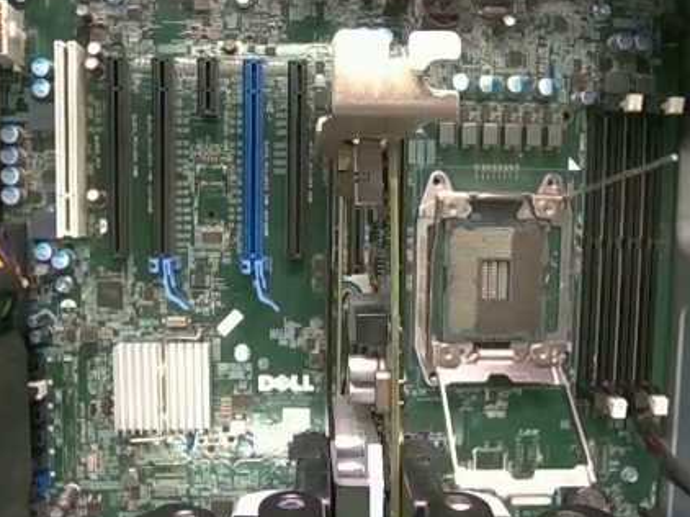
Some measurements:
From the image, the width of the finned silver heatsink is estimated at 4.3 cm.
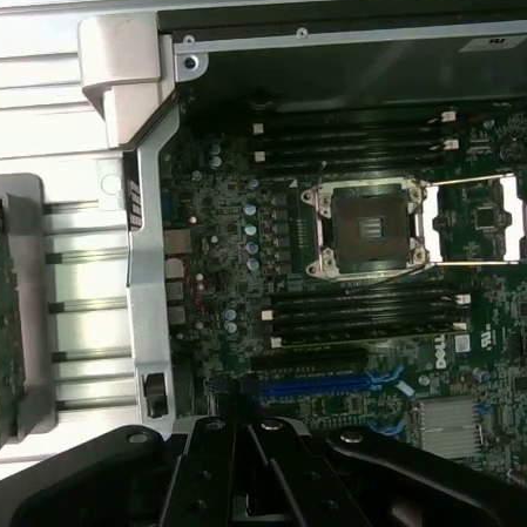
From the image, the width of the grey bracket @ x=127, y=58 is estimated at 4.1 cm.
